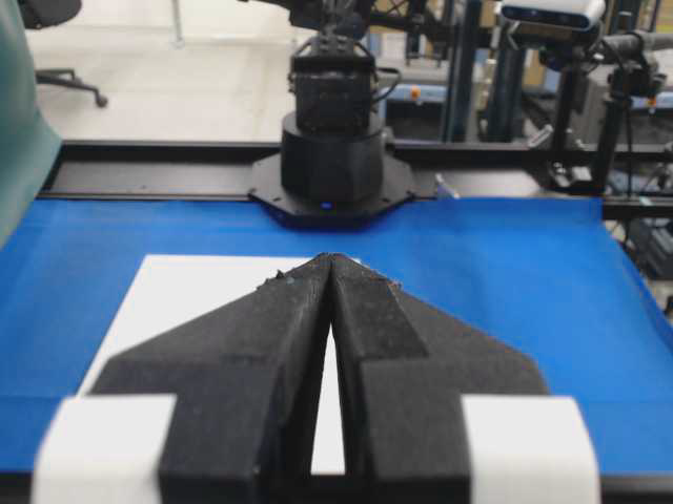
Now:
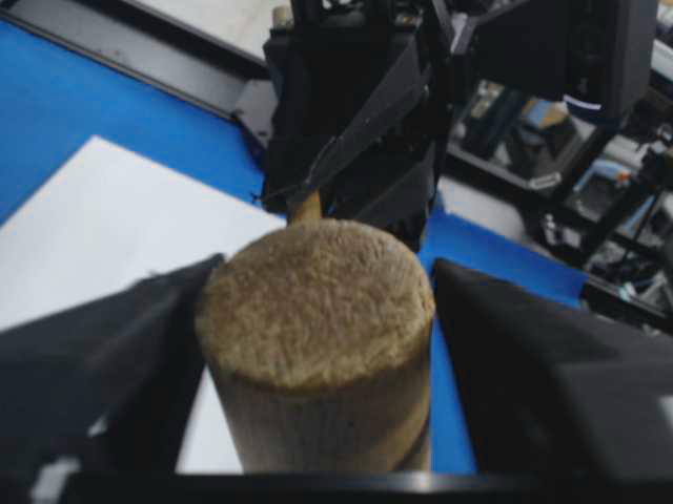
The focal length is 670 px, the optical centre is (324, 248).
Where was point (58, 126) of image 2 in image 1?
[117, 259]
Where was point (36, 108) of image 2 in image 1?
[96, 253]
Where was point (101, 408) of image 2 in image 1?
on the gripper
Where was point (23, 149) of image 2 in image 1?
[98, 285]
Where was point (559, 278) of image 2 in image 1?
[579, 211]
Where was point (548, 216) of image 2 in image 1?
[556, 165]
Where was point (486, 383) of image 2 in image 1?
on the gripper
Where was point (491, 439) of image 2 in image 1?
on the gripper
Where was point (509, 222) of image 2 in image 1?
[521, 183]
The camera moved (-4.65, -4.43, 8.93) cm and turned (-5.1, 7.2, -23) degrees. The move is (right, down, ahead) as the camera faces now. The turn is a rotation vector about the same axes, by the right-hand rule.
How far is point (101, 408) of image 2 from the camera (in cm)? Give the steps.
Same point in image 1: it moves with the camera, so can't triangulate
Depth ≈ 9.7 cm
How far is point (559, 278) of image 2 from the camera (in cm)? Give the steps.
Same point in image 1: (579, 211)
Lens distortion: small
Without the rotation = (579, 211) rotated by (5.1, -7.2, 23) degrees = (495, 238)
Shift in x = 495 − 559 = -64 px
Pixels from centre = 495 − 324 = 171 px
Depth = (focal length × move right − pixels from centre × move ahead) / shift = (670 × (-4.65) − 171 × 8.93) / (-64) = (-3115.5 − 1527.03) / (-64) = -4642.53 / (-64) = 72.5 cm
